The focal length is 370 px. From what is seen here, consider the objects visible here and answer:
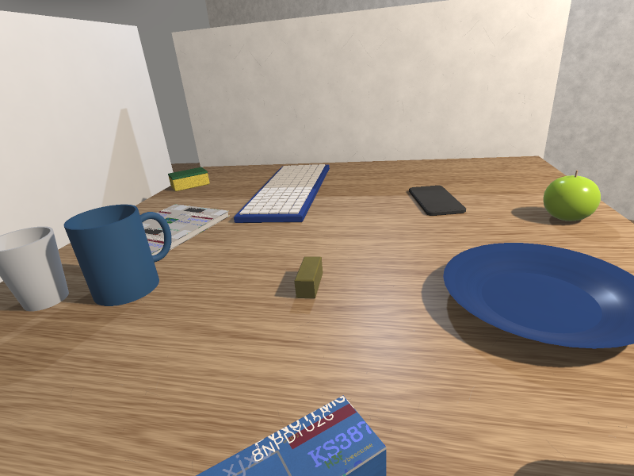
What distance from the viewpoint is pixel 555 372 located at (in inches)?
12.62

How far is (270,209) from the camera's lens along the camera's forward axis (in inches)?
27.61

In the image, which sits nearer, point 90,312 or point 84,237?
point 84,237

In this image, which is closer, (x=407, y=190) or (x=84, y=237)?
(x=84, y=237)

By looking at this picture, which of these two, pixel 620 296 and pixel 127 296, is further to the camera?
pixel 127 296

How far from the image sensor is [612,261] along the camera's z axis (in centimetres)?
47.2

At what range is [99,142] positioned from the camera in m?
0.892

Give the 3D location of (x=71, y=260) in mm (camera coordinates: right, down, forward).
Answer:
(-398, 37, 604)

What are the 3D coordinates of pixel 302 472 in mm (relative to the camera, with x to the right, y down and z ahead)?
(-9, 139, 220)

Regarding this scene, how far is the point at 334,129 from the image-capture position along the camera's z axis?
39.88 inches

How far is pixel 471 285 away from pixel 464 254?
5.4cm

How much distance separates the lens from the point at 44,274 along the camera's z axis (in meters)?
0.464

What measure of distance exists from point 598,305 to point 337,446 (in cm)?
32.8

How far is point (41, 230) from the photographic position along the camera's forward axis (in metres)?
0.492

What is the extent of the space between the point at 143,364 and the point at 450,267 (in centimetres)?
35.4

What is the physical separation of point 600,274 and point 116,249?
22.12 inches

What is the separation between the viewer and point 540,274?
45.1 centimetres
